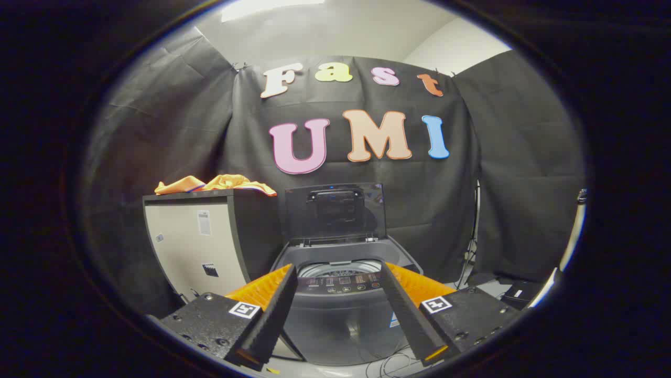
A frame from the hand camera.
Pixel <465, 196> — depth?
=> It's roughly 33.0 inches from the lens.
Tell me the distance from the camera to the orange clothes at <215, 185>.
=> About 13.4 inches.
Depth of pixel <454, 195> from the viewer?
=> Roughly 32.4 inches from the viewpoint.
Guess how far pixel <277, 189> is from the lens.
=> 30.5 inches from the camera.
